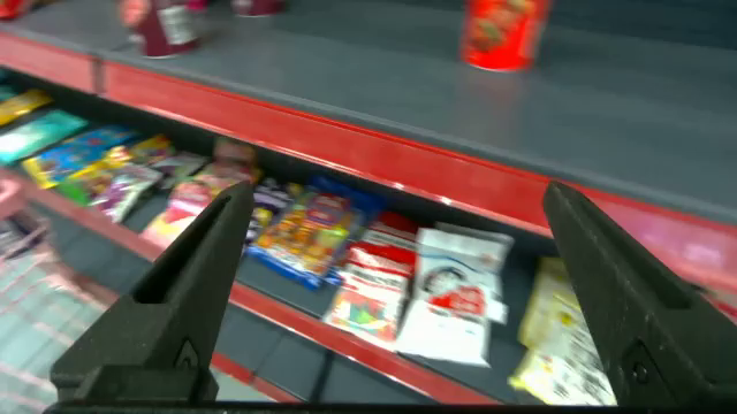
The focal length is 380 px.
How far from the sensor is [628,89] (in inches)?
13.94

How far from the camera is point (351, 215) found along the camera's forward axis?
30.24 inches

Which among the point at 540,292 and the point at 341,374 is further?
the point at 341,374

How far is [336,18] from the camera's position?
1.622 feet

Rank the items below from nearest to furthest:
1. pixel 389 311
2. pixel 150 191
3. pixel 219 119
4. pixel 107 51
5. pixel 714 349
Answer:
pixel 714 349 → pixel 219 119 → pixel 107 51 → pixel 389 311 → pixel 150 191

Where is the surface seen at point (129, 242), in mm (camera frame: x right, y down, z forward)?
(-509, 70, 803)

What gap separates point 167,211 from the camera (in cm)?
80.5

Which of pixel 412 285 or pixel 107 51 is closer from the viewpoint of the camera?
pixel 107 51

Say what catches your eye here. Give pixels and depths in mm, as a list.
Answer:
- red can (501, 32): 351 mm

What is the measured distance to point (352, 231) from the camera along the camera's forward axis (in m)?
0.745

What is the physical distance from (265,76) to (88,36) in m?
0.265

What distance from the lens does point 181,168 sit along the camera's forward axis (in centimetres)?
93.2

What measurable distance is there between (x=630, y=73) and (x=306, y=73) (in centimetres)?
32.3

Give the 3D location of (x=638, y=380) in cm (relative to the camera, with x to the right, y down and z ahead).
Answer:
(5.7, 3.6, 8.1)

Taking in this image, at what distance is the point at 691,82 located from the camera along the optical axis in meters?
0.363

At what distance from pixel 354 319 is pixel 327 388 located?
433 mm

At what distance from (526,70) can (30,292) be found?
5.119ft

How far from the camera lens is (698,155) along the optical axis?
0.280 meters
